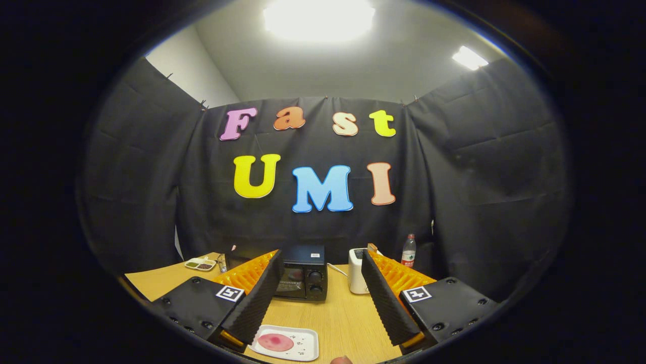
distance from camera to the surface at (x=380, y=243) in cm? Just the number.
92.9
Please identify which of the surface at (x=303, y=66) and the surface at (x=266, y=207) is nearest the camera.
surface at (x=266, y=207)
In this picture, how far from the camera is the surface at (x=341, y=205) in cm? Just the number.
96.5
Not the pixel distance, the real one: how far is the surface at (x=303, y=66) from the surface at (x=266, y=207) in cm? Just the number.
244.1
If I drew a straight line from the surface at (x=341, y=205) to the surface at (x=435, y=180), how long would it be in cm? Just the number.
60.9
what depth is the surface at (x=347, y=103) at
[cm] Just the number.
115.6
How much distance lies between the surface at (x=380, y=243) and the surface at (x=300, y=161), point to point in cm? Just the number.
76.9
